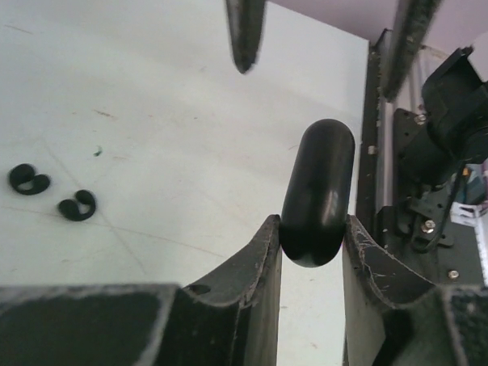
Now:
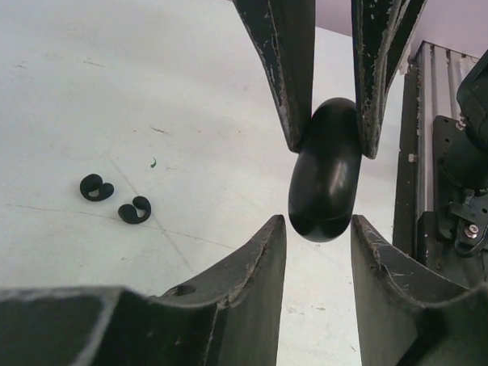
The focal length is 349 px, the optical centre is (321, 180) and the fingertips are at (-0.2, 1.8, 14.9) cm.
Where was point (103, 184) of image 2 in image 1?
[37, 175]
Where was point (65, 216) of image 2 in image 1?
out of view
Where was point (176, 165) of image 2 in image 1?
[125, 154]
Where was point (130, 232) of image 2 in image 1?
[72, 230]
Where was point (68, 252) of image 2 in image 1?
out of view
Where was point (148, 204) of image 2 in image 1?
[93, 198]
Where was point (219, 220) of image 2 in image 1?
[174, 215]
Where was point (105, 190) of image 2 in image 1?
[40, 182]
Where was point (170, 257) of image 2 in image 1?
[121, 257]
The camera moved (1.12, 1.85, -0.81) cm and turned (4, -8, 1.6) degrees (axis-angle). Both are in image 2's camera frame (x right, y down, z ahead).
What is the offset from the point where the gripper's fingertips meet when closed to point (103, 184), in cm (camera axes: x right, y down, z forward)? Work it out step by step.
Same point in image 1: (37, 175)
Lens distortion: small
With the camera's turn undone = (37, 175) rotated by (-4, 8, -1.6) degrees = (110, 205)
Shift in y = 205 - 184 = 21 px
Pixels from centre = 205 - 180 = 25 px
Depth = (focal length * move down - pixels from centre * move ahead) / shift = (349 * 1.85 - 25 * (-0.81)) / 21 = (645.65 - (-20.25)) / 21 = 665.9 / 21 = 31.7 cm
Right of the camera ~ -20.0 cm
Down from the camera ~ 0.4 cm
From the fingertips = (right, down, depth) - fingertips = (-20.0, 0.4, 31.7) - (-0.2, 1.8, 14.9) = (-19.8, -1.4, 16.8) cm
Would closing now pinch that exact spot? no
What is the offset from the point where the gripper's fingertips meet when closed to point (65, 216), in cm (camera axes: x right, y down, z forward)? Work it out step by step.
Same point in image 1: out of view, so can't triangulate
Depth ~ 29.5 cm
Right of the camera ~ -21.9 cm
Down from the camera ~ 3.2 cm
From the fingertips = (right, down, depth) - fingertips = (-21.9, 3.2, 29.5) - (-0.2, 1.8, 14.9) = (-21.7, 1.4, 14.6) cm
Would closing now pinch that exact spot? no
